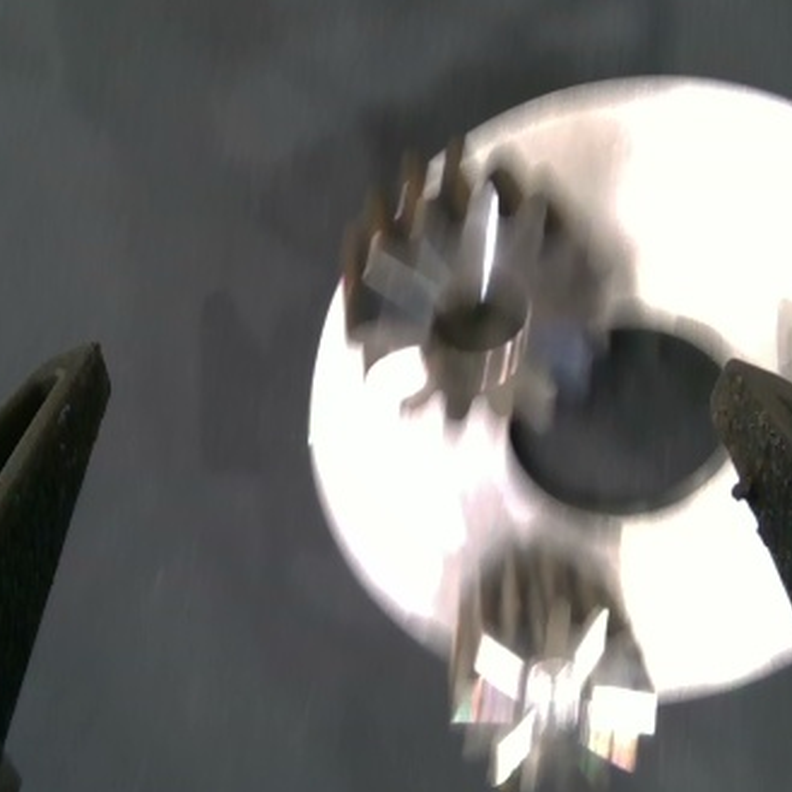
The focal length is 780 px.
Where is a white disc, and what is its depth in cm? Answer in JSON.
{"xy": [723, 196], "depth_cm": 15.3}
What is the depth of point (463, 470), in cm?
17.8
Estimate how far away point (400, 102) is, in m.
0.161
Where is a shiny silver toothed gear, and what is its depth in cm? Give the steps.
Pixel: (473, 282)
Endpoints: (362, 222), (577, 372)
Size in the image = sqrt((577 - 362)**2 + (372 - 222)**2) = 262 px
True size ~ 4.4 cm
Distance = focal length * true size / size in the image = 780 * 4.4 / 262 = 13.1 cm
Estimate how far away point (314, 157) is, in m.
0.166
